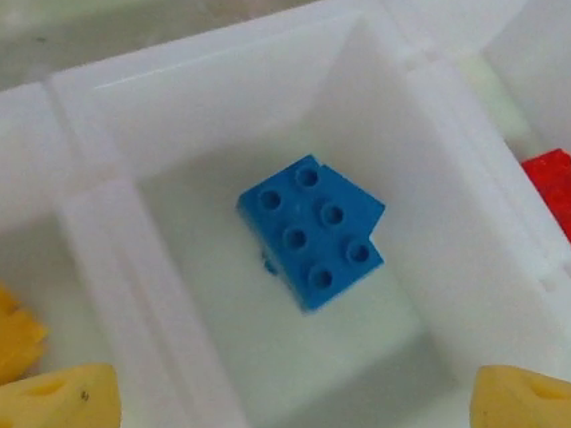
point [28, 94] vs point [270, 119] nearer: Point [28, 94].
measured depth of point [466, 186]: 0.178 m.
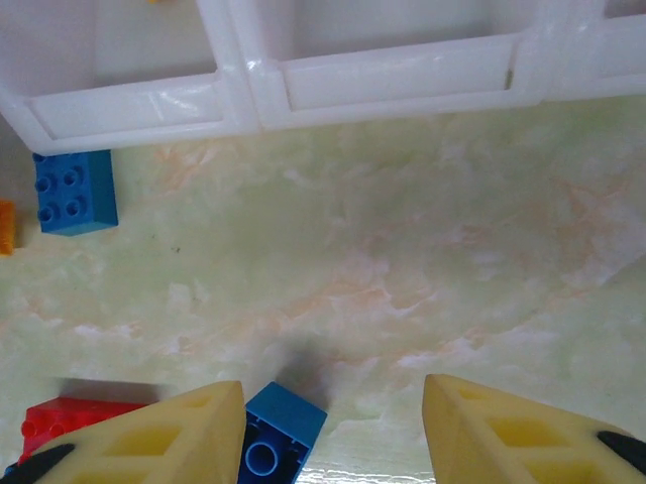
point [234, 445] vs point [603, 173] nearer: Point [234, 445].
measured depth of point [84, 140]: 0.190 m.
